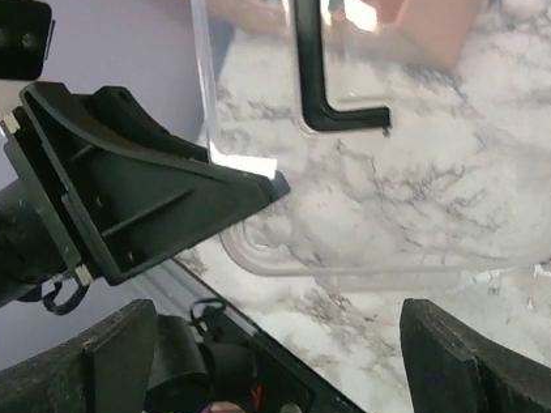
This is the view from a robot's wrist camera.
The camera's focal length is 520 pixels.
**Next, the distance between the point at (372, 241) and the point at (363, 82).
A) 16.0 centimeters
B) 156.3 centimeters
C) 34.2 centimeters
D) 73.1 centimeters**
A

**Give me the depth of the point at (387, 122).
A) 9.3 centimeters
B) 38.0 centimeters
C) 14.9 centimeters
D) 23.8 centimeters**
D

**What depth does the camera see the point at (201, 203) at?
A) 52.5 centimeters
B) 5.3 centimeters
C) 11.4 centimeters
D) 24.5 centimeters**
D

